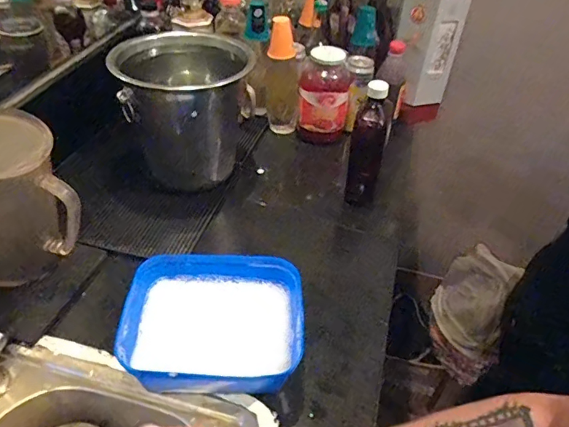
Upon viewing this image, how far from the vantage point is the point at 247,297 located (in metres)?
0.615

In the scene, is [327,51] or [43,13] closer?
[327,51]

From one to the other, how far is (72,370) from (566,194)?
114.4 centimetres

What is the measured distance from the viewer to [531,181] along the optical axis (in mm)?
1162

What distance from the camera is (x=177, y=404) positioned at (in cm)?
52.7

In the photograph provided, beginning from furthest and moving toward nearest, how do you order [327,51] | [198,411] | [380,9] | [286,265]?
1. [380,9]
2. [327,51]
3. [286,265]
4. [198,411]

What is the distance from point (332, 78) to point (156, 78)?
1.117 feet

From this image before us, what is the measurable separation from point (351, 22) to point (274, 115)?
0.270m

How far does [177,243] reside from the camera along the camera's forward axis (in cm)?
71.9

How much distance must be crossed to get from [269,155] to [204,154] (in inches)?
10.31

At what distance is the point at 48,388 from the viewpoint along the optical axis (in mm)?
532

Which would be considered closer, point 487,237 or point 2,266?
point 2,266

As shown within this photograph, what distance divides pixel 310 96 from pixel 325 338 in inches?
19.29

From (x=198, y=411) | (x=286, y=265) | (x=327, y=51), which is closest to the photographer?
(x=198, y=411)

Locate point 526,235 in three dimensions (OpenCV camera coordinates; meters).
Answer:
(0.699, 0.065, 1.319)

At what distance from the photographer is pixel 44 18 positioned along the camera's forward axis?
1.062m

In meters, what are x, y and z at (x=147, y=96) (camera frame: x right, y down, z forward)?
(-0.204, -0.173, 0.679)

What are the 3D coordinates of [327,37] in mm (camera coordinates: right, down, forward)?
(96, -387, 1011)

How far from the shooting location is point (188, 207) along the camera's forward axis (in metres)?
0.783

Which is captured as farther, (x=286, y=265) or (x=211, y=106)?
(x=211, y=106)

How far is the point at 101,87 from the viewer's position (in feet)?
2.401

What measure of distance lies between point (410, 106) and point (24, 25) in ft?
2.943

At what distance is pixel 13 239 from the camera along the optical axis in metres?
0.610
